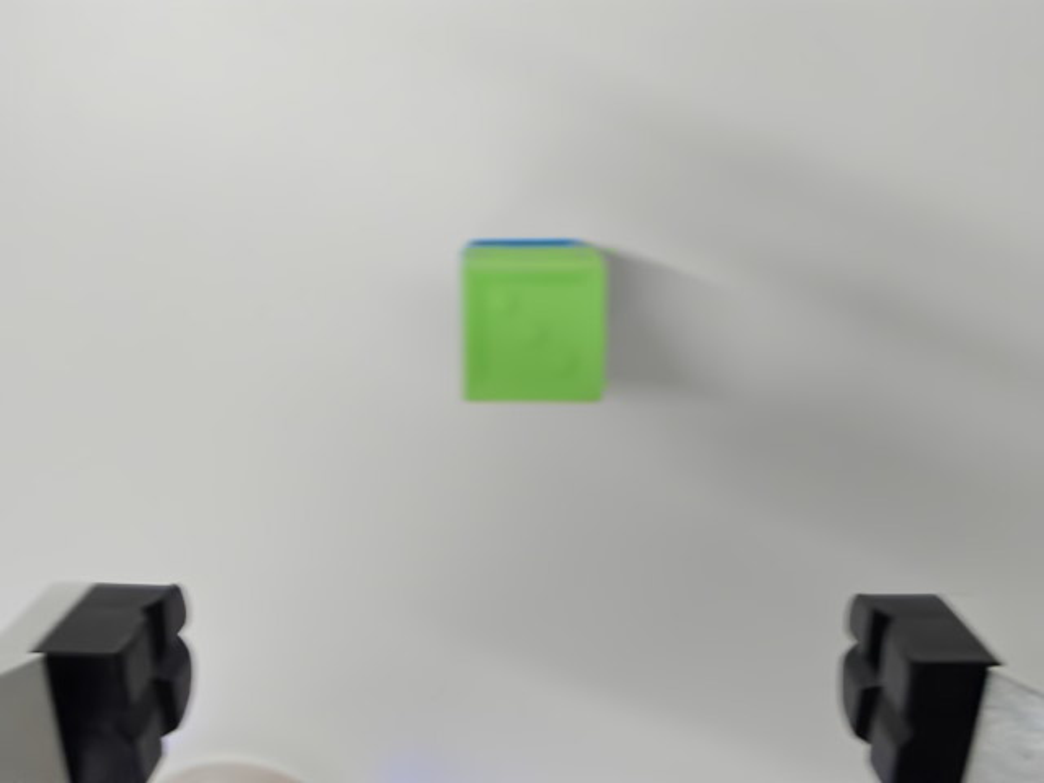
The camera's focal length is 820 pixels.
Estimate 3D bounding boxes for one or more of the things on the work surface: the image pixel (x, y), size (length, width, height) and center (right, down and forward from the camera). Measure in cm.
1. green cube block: [534, 310], [5.3, 5.2, 10.5], [0.6, -3.7, 35.4] cm

